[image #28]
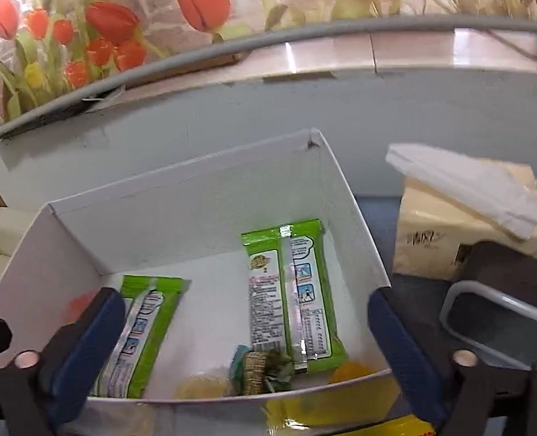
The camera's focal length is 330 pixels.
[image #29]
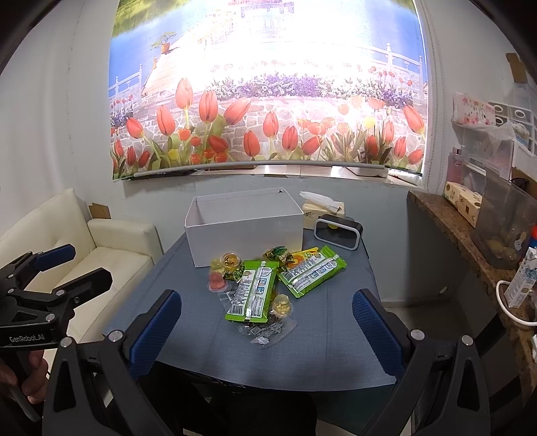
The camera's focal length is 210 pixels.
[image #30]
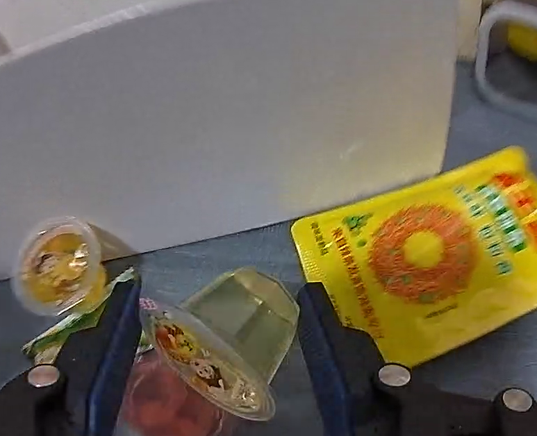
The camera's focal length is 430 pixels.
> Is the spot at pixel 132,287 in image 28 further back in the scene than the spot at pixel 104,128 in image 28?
No
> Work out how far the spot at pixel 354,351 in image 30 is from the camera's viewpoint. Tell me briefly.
Approximately 0.093 m.
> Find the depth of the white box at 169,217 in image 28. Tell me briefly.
0.303 m or so.
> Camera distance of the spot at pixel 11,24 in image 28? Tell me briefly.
Estimated at 0.330 m.
